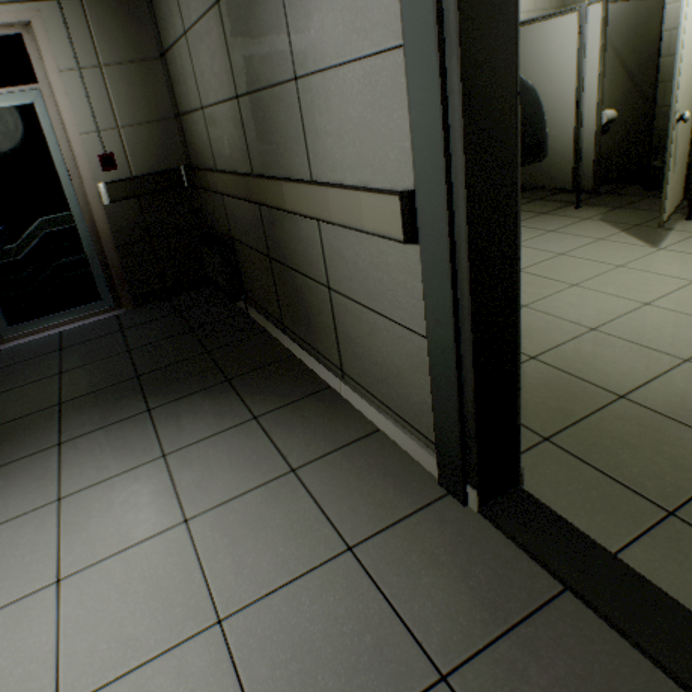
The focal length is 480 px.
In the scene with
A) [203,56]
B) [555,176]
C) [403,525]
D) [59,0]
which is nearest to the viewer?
[403,525]

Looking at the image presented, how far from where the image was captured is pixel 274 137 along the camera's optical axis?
2370mm

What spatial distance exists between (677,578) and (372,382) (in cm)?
126

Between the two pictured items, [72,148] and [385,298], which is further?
[72,148]

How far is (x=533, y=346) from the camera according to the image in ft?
9.64

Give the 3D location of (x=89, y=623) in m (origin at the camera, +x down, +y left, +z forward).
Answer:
(0.94, 0.89, 1.67)

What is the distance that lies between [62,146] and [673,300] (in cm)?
473

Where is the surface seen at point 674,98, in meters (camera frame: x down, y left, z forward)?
(-1.78, -2.33, 3.52)

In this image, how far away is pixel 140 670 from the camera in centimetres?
153

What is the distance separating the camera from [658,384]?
249 cm

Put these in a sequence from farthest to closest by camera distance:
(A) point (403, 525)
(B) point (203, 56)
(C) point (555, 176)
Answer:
(C) point (555, 176)
(B) point (203, 56)
(A) point (403, 525)

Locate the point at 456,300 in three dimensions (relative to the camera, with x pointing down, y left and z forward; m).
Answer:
(-0.15, -0.34, 1.57)

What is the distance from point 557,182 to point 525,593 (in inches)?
196

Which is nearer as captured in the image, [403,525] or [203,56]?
[403,525]

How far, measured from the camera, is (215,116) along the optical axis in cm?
306

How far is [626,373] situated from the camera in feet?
8.52

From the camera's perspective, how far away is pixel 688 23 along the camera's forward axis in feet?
11.2

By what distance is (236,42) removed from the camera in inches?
93.2

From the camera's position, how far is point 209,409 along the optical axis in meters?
2.75

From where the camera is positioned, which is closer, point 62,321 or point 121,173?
point 121,173

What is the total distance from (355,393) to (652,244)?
3122 millimetres

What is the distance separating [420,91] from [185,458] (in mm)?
1947

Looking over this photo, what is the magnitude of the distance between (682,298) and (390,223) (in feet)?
8.20
